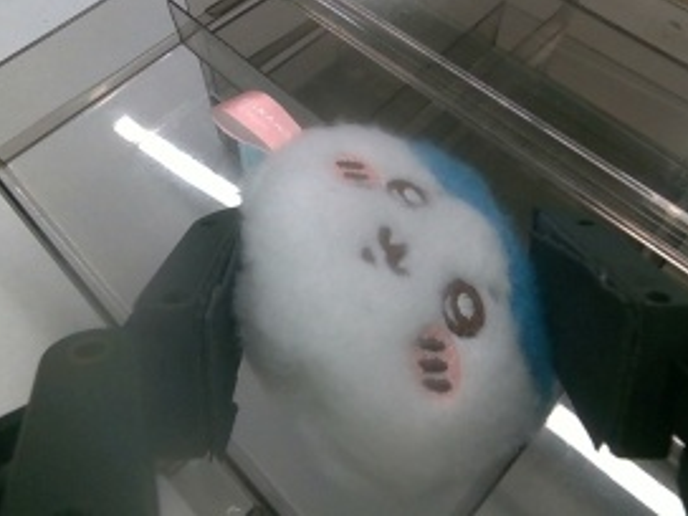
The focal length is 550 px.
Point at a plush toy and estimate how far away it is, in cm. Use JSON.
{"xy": [393, 332], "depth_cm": 8.7}
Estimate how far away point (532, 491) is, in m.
0.172
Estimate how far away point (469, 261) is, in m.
0.095
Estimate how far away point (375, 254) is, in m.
0.091
